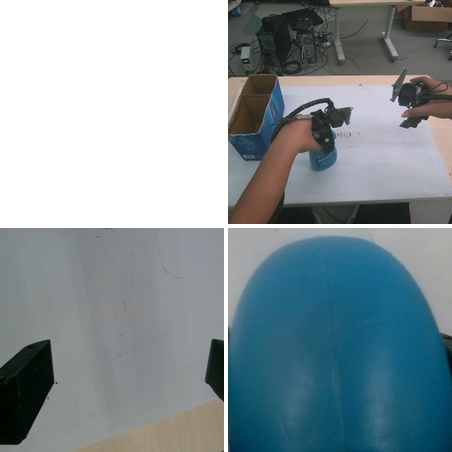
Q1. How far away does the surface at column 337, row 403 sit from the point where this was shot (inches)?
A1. 2.6

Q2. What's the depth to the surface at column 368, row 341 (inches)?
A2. 2.9

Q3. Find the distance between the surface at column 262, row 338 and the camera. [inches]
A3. 2.9

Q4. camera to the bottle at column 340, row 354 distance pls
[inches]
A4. 2.8

